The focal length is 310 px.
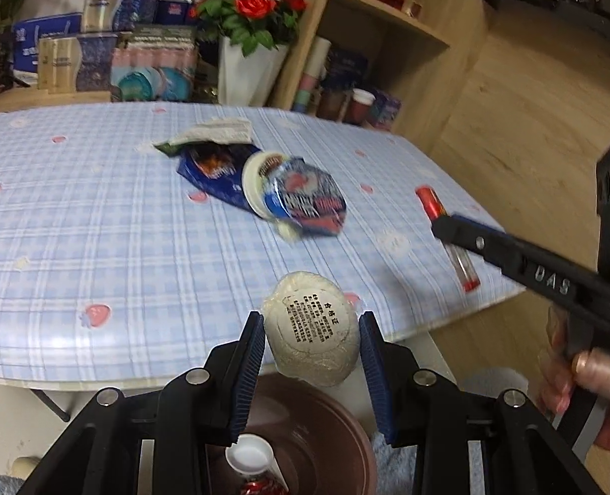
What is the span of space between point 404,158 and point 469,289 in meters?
0.622

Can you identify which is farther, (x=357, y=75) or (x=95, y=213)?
(x=357, y=75)

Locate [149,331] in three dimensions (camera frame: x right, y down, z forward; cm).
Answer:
(-13.2, 7.2, 23.4)

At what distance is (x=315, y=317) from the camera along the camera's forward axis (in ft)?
0.424

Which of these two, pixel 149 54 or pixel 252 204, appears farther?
pixel 149 54

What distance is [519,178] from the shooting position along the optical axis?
67.8 centimetres

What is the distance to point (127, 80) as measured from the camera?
53.3 centimetres

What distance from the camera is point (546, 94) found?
1.814 ft

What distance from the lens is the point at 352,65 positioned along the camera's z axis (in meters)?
0.941

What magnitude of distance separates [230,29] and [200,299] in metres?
0.570

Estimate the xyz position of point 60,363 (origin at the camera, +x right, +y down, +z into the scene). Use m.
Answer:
(-0.207, 0.100, 0.187)

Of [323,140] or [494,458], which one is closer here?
[494,458]

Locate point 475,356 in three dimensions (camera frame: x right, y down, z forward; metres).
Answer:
(0.533, 0.346, 0.820)

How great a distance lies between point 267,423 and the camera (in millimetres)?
488

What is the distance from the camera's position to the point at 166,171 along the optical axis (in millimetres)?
403

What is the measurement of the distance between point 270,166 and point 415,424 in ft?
1.123

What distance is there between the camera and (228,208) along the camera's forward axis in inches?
15.10

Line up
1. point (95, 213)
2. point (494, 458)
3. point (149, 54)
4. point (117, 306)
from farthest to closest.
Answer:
point (149, 54)
point (95, 213)
point (117, 306)
point (494, 458)

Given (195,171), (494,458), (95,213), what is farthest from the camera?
(195,171)

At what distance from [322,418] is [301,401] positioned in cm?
4.3

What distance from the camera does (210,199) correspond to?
386mm

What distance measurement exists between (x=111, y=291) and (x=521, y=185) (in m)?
0.896

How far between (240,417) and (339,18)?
1141 mm
